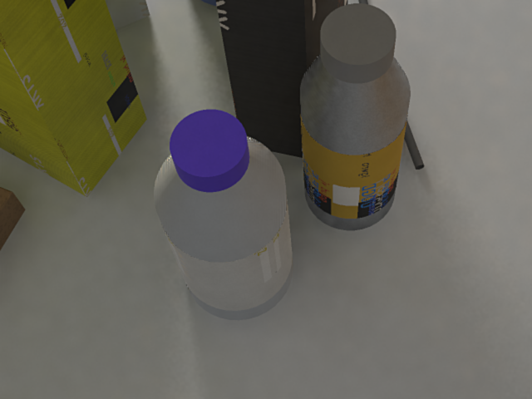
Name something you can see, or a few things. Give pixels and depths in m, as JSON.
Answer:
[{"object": "bottle", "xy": [225, 216], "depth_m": 0.351}]

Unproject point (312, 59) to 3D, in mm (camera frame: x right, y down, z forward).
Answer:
(22, -66, 413)

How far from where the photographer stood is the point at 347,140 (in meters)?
0.37

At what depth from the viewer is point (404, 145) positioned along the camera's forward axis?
47.9cm

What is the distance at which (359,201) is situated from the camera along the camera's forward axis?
42.8 centimetres

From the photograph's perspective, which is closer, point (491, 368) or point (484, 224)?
point (491, 368)

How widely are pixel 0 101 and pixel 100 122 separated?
0.05m

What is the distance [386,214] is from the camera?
1.513ft

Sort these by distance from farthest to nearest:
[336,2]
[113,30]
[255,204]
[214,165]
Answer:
1. [336,2]
2. [113,30]
3. [255,204]
4. [214,165]

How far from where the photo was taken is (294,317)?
1.444 ft

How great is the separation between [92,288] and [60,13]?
14.8 centimetres

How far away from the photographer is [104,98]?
0.44 metres

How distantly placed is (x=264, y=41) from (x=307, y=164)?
6.5 cm

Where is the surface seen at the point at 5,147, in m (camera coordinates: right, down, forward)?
(-0.145, -0.029, 0.487)

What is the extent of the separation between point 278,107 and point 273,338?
11.6 cm

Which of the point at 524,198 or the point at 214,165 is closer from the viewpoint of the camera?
the point at 214,165

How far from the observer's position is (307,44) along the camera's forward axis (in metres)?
0.39

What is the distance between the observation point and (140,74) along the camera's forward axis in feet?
1.68
